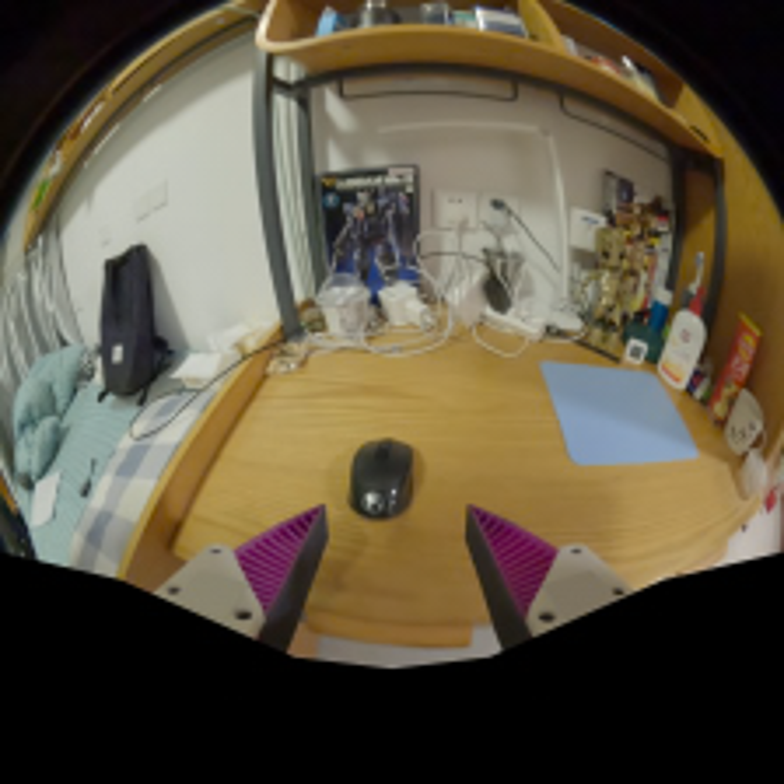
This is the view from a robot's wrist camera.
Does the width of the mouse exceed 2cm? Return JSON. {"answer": true}
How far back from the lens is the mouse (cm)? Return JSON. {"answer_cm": 28.0}
